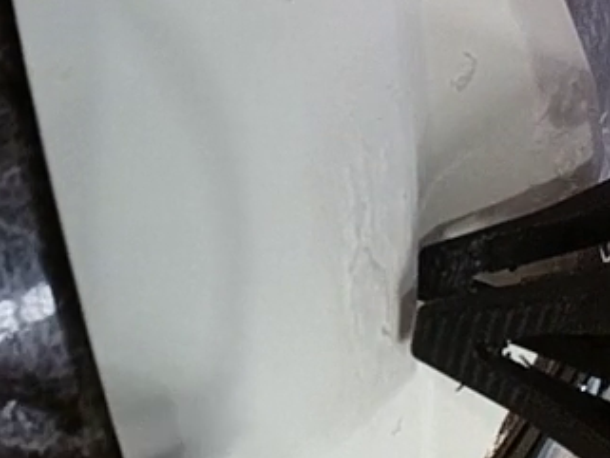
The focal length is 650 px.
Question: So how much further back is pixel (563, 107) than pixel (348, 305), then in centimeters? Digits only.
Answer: 3.0

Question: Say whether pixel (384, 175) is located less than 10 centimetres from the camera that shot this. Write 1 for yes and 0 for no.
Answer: 0

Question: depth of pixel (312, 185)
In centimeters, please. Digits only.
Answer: 12.4

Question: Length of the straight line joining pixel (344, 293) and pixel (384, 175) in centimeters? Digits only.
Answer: 2.8

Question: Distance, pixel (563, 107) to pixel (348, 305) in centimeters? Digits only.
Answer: 8.4

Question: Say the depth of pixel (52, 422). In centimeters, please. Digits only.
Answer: 8.8

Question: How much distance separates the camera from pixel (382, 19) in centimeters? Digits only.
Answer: 13.8

